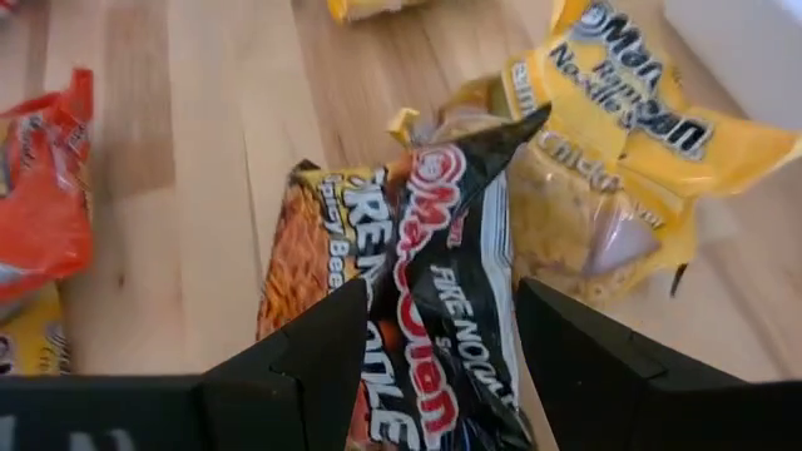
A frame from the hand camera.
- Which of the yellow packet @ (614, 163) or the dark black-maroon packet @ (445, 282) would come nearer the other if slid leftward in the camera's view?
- The yellow packet
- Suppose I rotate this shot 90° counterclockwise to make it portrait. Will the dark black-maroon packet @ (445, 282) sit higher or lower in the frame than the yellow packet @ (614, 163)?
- Lower
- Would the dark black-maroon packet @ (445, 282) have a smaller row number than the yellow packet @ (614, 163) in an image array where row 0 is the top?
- No
